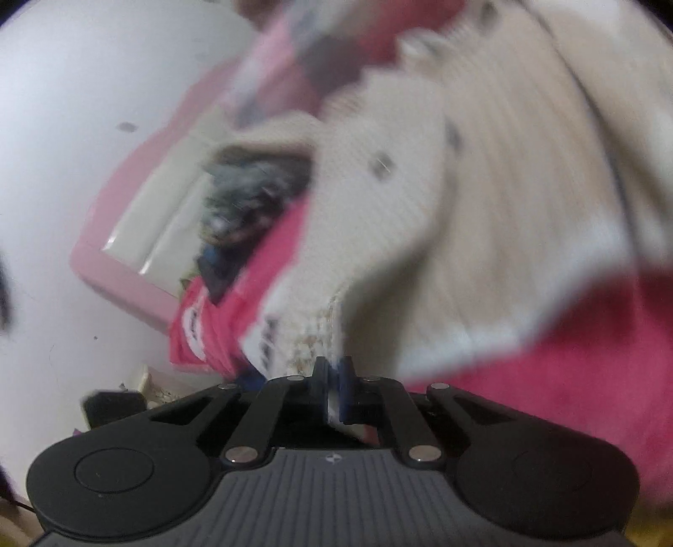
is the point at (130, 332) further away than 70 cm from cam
Yes
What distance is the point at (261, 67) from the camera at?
Approximately 59.5 cm
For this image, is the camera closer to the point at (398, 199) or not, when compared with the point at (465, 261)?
No
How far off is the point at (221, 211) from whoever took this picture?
Approximately 56.4 cm
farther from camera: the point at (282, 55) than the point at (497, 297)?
Yes
